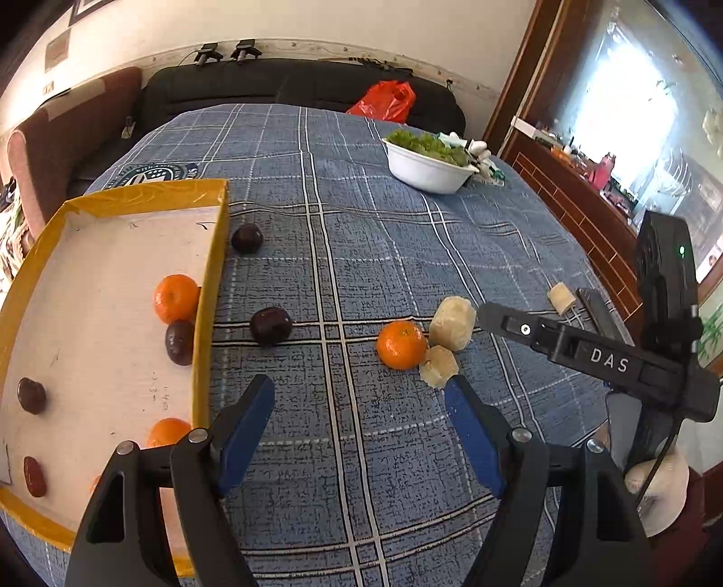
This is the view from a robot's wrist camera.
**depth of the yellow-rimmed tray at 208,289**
167 millimetres or so.

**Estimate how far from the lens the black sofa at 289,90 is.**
Roughly 1055 millimetres.

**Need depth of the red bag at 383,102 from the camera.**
About 879 millimetres.

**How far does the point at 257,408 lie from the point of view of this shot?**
Estimated at 92 millimetres.

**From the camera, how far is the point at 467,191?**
It's roughly 413 millimetres from the lens.

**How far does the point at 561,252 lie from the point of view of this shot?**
Depth: 386 millimetres.

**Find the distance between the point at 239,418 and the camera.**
I'd say 80 millimetres.

